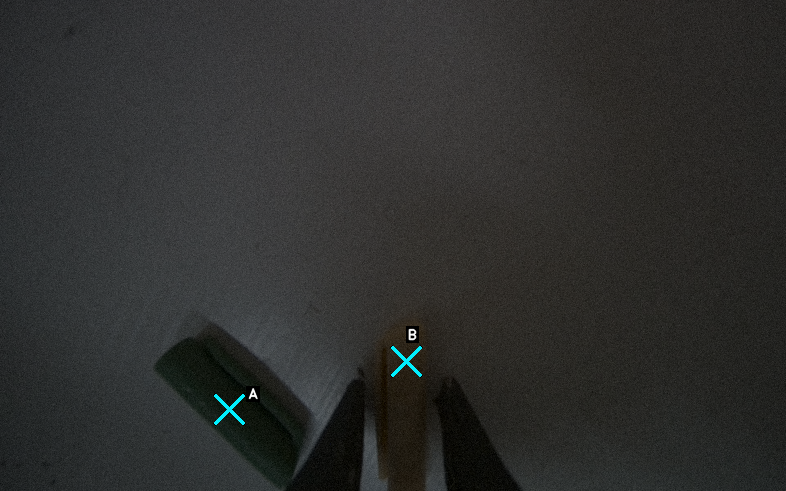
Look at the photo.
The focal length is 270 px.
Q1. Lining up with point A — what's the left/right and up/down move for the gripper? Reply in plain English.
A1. In the wrist camera view, aligning the jaws with point A takes a move of 5.7 centimetres left and 0.1 centimetres down.

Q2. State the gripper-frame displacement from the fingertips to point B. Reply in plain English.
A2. From the current fingertip position, point B is reached by moving 0.2 centimetres right, 1.5 centimetres up and 0.0 centimetres forward.

